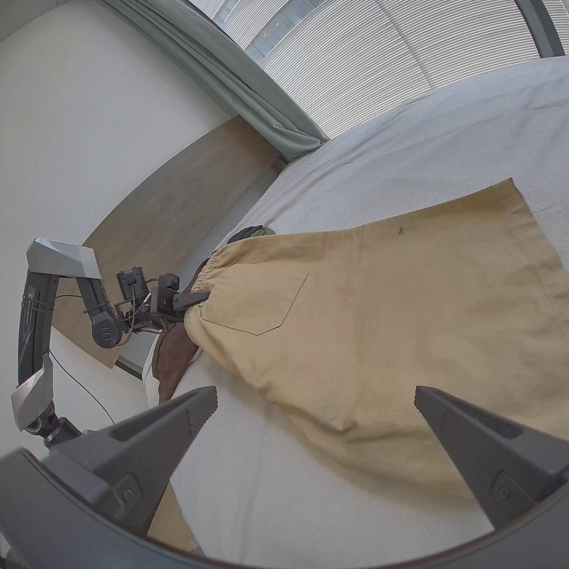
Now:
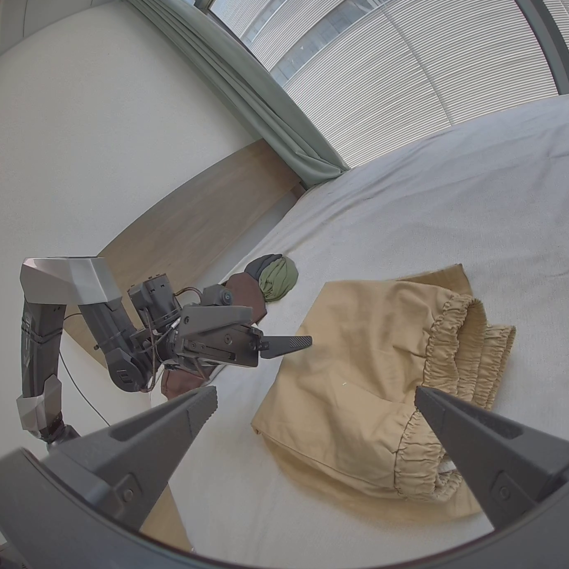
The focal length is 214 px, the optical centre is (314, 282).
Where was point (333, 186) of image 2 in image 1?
[313, 157]
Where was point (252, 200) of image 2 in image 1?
[232, 178]
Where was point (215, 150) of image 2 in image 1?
[191, 131]
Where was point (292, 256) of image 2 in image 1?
[273, 226]
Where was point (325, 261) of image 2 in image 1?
[305, 225]
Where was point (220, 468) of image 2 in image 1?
[207, 439]
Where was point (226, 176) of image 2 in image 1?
[203, 156]
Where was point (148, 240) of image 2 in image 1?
[129, 226]
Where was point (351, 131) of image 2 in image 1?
[329, 102]
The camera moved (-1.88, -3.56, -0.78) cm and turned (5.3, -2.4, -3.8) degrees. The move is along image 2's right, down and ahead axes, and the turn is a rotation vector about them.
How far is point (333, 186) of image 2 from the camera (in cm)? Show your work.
Match in image 1: (313, 157)
Lens distortion: too large to triangulate
Estimated depth ≈ 103.2 cm
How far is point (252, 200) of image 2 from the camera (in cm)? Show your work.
Match in image 1: (232, 178)
Lens distortion: too large to triangulate
Estimated depth ≈ 114.5 cm
